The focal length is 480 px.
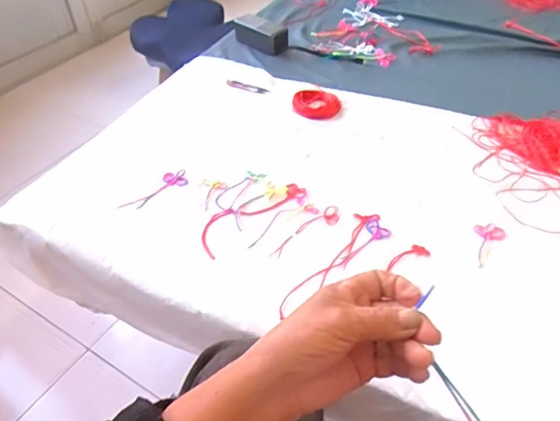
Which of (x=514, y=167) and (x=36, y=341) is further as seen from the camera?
(x=36, y=341)

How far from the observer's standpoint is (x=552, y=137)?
81.0 centimetres

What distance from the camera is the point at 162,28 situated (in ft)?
5.757

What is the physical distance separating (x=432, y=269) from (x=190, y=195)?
1.249 ft

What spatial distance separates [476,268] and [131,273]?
1.523ft

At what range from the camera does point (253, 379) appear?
1.023 feet

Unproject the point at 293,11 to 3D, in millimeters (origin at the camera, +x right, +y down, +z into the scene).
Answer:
(37, -538, 1299)

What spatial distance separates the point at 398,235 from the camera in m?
0.681

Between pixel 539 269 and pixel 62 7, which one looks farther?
pixel 62 7

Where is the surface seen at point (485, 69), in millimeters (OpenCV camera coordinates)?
(443, -305, 1040)

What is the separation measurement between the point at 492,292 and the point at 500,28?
80.5cm

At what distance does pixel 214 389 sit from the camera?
314 mm

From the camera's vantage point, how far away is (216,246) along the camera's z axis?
0.684 metres

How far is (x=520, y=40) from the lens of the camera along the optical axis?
1098mm

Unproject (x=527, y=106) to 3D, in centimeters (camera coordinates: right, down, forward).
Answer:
(50.6, -21.3, 98.4)

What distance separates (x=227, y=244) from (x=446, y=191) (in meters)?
0.344

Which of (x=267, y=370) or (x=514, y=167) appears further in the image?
(x=514, y=167)

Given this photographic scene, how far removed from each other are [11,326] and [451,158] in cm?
100.1

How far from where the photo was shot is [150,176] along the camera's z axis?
0.789 meters

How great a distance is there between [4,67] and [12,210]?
4.922 feet

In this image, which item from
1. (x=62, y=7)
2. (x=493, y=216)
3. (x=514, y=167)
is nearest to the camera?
(x=493, y=216)

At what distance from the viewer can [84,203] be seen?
0.751m

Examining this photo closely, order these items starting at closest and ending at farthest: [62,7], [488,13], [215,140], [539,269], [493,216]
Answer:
1. [539,269]
2. [493,216]
3. [215,140]
4. [488,13]
5. [62,7]
